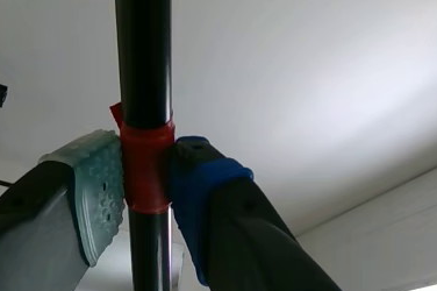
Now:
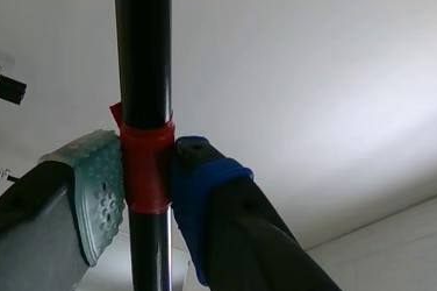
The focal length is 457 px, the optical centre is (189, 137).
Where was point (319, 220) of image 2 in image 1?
[309, 204]
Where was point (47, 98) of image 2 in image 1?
[29, 99]
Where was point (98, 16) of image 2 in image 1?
[75, 13]
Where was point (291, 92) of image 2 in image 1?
[273, 79]
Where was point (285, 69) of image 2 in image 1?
[266, 56]
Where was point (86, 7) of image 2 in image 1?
[62, 5]
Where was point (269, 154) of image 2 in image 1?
[255, 141]
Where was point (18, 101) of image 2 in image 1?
out of view
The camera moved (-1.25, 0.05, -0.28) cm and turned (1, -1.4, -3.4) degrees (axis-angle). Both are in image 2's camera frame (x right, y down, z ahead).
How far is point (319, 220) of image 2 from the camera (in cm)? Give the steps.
Same point in image 1: (309, 204)
Lens distortion: small
Corrected for the turn = (309, 204) rotated by (-1, 1.4, 3.4) degrees = (317, 220)
Shift in x = 317 - 319 = -2 px, too small to triangulate
Depth by eye: about 260.3 cm
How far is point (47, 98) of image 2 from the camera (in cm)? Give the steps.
Same point in image 1: (29, 99)
Lens distortion: small
Corrected for the turn = (29, 99) rotated by (-1, 1.4, 3.4) degrees = (44, 98)
Shift in x = 44 - 47 = -3 px, too small to triangulate
Depth by eye: about 200.0 cm
